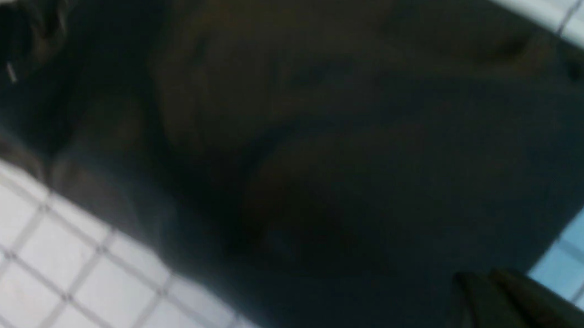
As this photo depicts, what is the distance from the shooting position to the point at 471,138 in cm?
26.6

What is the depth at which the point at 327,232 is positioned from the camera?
0.894 feet

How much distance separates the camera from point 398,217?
266 millimetres

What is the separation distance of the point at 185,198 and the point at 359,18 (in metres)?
0.141

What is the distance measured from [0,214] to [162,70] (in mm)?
151

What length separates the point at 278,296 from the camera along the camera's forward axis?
0.273 meters

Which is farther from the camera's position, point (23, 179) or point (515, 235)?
point (23, 179)

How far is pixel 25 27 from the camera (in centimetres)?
29.6

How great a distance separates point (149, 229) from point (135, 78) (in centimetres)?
8.8

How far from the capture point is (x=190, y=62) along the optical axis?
0.297 m

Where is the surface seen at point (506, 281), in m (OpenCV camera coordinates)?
(0.043, 0.024, 0.100)

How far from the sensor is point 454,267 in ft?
0.855

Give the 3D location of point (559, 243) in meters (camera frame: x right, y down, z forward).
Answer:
(0.143, 0.043, 0.268)

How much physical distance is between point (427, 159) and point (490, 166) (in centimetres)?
3.2

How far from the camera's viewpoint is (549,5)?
0.276 meters

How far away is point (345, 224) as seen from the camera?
27.1 centimetres

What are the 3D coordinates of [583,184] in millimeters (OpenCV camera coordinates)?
(150, 10, 257)

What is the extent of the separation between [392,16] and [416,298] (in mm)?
156

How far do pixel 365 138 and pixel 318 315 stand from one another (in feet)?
0.327
